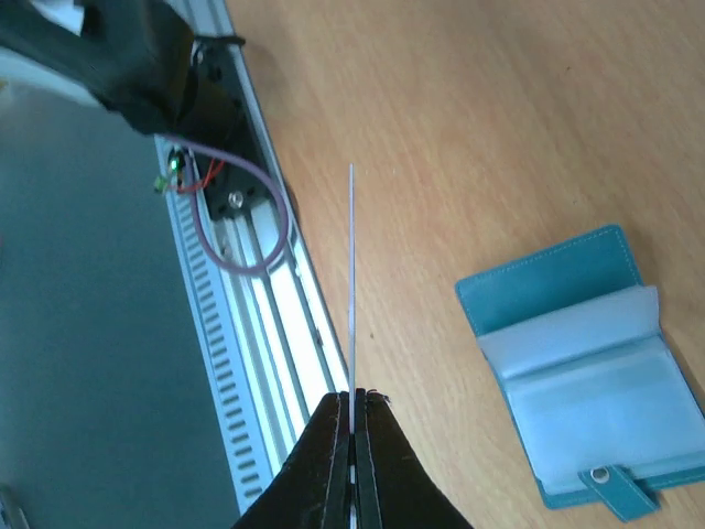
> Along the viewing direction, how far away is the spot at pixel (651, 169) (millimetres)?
282 mm
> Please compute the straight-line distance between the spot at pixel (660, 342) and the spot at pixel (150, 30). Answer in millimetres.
388 mm
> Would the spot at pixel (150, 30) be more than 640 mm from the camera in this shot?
no
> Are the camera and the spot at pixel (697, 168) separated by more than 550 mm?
no
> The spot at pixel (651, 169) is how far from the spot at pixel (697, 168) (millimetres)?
24 mm
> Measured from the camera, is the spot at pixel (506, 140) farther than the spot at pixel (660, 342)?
yes
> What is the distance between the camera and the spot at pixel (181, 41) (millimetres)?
323 mm
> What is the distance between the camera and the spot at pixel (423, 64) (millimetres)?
364 mm
